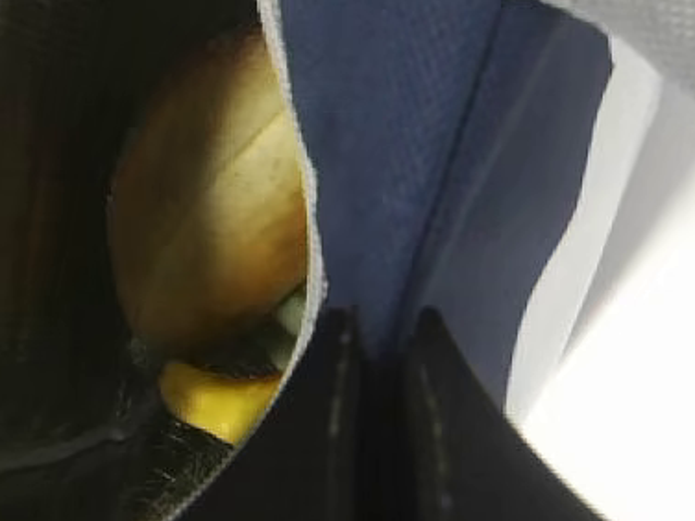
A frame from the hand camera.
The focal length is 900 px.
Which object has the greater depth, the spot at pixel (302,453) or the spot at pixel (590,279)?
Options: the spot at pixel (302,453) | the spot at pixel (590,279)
the spot at pixel (590,279)
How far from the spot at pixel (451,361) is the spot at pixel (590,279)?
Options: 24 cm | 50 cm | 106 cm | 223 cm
24 cm
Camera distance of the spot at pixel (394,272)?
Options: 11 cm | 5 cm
11 cm
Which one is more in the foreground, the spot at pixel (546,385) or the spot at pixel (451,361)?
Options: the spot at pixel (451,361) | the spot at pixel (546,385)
the spot at pixel (451,361)
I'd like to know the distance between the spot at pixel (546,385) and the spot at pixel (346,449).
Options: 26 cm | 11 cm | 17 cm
26 cm
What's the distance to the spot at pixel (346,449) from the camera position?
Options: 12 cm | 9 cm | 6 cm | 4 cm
9 cm
